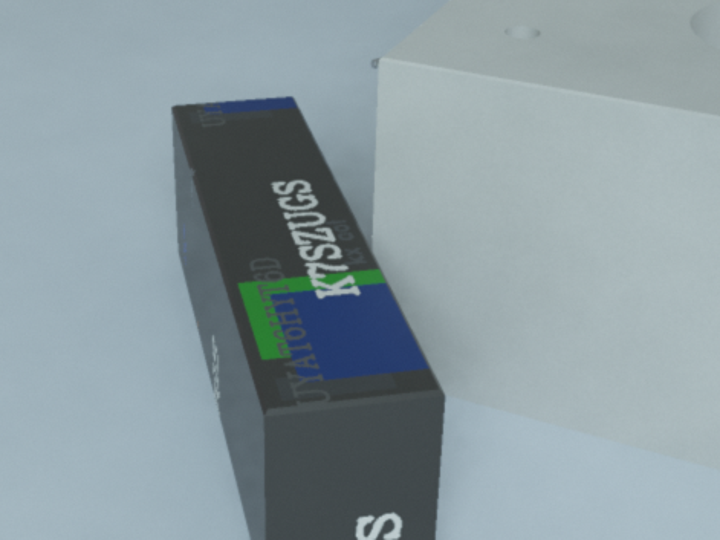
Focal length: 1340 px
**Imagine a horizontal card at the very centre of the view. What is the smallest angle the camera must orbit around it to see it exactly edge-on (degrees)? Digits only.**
30

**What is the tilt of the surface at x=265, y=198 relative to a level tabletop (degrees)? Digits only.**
0

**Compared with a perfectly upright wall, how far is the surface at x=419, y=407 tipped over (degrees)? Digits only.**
0

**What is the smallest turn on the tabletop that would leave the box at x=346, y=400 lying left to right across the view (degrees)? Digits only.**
76

